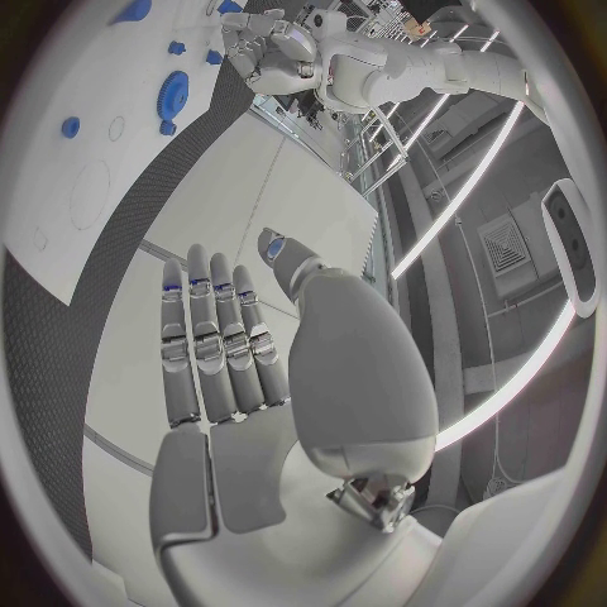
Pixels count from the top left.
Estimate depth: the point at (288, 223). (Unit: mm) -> 1008mm.
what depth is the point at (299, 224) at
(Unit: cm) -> 102.6cm.
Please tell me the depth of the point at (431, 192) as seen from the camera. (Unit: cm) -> 208.8cm.
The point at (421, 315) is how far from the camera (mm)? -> 1946mm.
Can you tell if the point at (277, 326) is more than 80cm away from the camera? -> Yep.
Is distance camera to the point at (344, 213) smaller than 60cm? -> Nope.
